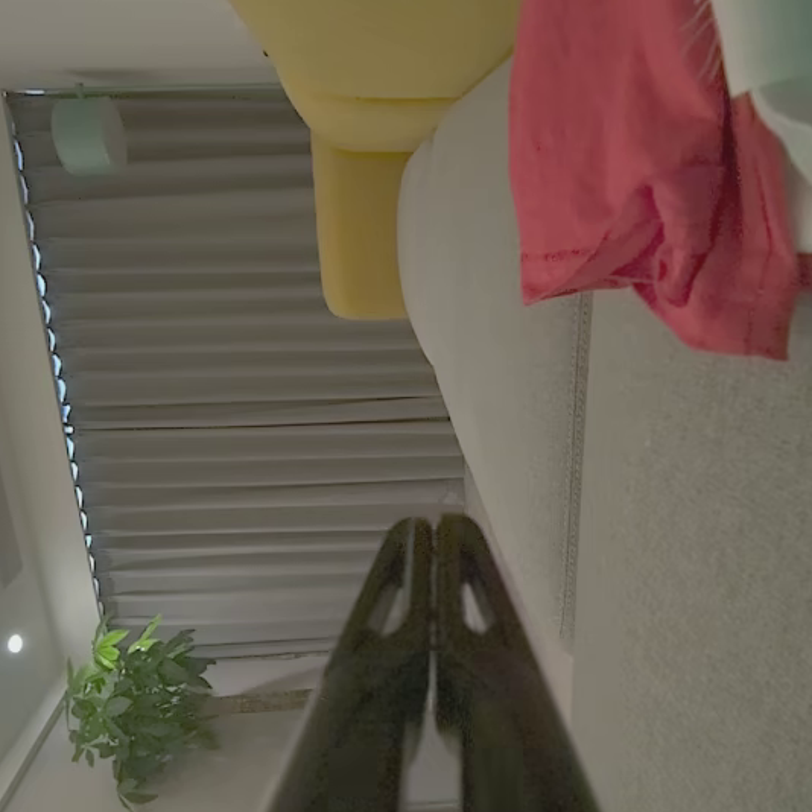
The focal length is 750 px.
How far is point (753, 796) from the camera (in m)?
0.214
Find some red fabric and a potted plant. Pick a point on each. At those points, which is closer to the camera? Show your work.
Red fabric: pixel (645, 158), depth ≈ 16.6 cm
Potted plant: pixel (139, 688), depth ≈ 336.0 cm
Compare the depths: 16.6 < 336.0
Answer: red fabric
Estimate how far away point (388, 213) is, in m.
2.691
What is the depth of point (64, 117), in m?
2.807
